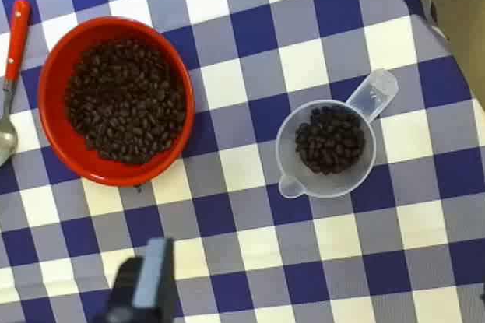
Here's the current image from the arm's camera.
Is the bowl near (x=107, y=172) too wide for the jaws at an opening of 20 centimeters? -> no
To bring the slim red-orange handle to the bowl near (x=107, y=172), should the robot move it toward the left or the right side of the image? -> right
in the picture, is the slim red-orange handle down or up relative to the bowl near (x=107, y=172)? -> up
